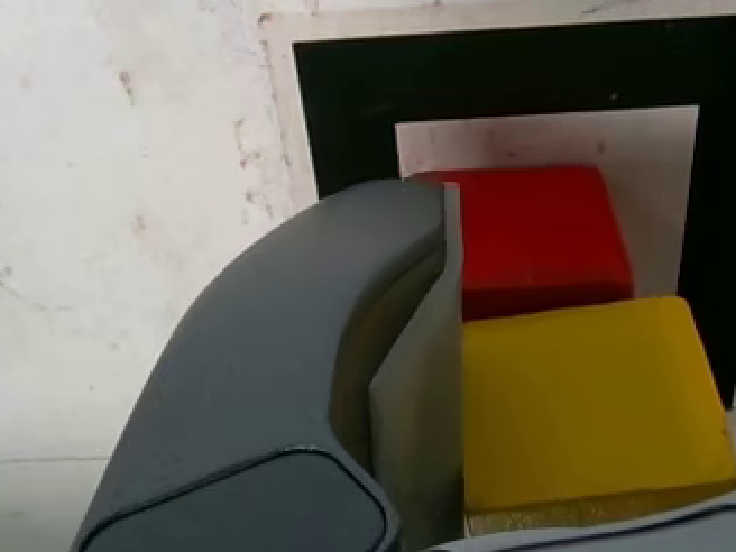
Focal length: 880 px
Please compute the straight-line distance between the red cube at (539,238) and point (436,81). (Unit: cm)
3.9 centimetres.
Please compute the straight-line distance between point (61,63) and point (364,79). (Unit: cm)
5.9 centimetres.
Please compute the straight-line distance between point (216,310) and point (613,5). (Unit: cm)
10.5 centimetres.
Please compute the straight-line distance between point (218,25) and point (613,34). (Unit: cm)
7.5 centimetres.
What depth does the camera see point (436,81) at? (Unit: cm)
17.2 centimetres.
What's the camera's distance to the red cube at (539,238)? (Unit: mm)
158 millimetres.
